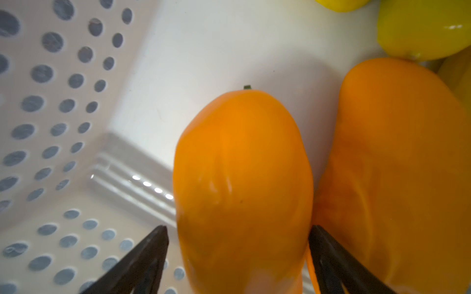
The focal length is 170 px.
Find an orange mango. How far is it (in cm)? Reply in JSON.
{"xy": [242, 165], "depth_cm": 7.1}
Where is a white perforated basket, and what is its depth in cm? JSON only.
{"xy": [51, 102], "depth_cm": 8.4}
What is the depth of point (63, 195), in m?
0.119
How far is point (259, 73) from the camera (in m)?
0.119
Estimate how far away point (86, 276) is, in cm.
10.0
